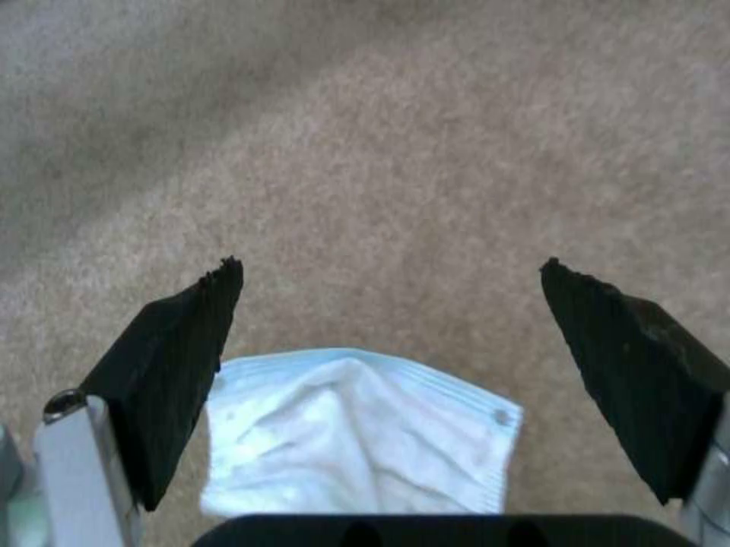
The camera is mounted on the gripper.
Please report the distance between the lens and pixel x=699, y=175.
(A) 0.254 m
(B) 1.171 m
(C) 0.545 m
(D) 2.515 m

A

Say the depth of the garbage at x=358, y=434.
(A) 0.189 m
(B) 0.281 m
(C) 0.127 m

A

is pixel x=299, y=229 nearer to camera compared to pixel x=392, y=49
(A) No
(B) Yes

B

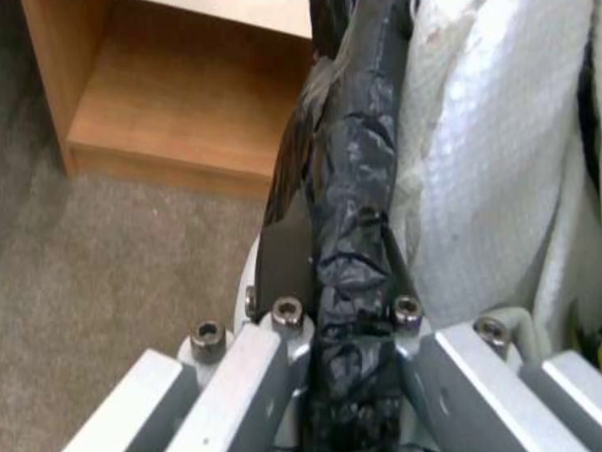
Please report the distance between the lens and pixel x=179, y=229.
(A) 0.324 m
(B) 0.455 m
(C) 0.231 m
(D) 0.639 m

D

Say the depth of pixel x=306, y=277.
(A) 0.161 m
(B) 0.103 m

B

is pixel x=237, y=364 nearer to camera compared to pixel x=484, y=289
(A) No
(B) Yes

B

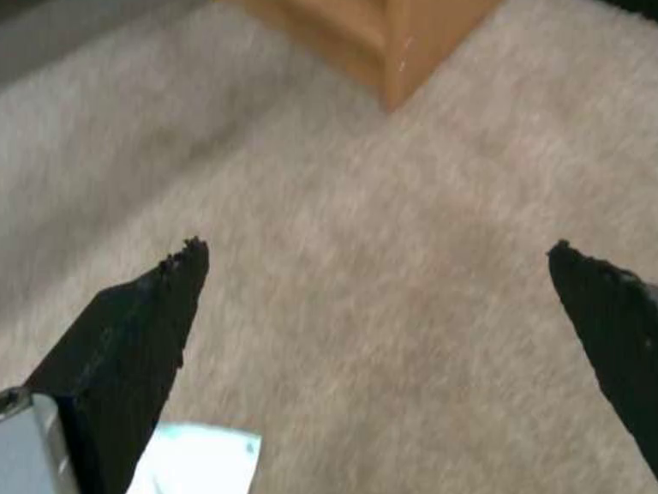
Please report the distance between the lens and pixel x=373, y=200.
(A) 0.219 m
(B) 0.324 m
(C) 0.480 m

C

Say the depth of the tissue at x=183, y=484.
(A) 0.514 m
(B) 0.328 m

B

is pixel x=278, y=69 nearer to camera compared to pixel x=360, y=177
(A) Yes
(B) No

B

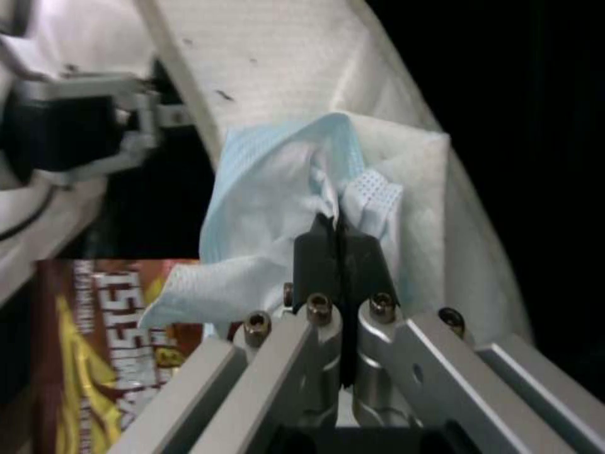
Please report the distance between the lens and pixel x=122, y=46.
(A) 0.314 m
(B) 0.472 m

B

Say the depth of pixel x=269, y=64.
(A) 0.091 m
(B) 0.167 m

B

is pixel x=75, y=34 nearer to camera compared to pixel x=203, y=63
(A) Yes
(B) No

B

